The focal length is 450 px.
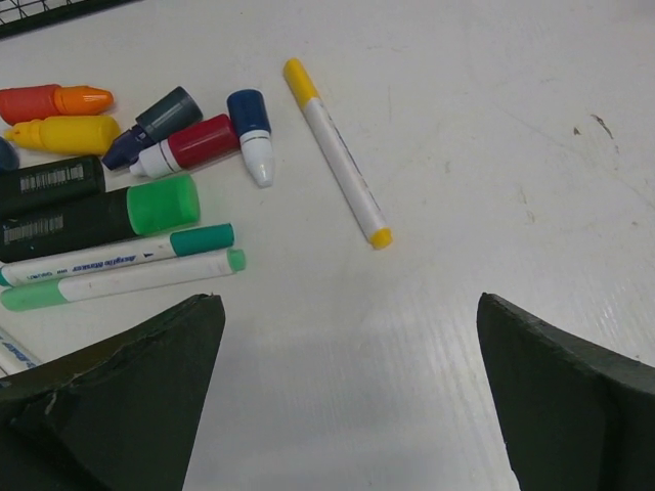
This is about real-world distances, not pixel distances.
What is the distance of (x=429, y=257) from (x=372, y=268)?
3.0cm

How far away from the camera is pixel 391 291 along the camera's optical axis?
0.22m

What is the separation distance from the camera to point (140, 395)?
3.77 inches

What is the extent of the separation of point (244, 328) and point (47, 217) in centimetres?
11.7

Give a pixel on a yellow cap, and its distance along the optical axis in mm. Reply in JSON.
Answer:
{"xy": [300, 81], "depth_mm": 255}

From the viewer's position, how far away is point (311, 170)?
0.810 ft

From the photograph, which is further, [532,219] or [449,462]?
[532,219]

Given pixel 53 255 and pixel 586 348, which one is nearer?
pixel 586 348

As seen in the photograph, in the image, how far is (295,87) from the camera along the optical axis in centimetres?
25.7

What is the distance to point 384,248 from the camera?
23.1 centimetres

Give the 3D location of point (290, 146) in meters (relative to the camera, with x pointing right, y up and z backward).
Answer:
(-0.021, 0.055, -0.252)

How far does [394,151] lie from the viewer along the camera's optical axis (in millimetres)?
247

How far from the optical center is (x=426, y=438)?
0.664ft

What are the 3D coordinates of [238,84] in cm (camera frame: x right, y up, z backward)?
(-5.2, 9.5, -26.7)

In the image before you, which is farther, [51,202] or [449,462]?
[51,202]

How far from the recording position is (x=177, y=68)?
273 millimetres

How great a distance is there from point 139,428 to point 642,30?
33.2cm
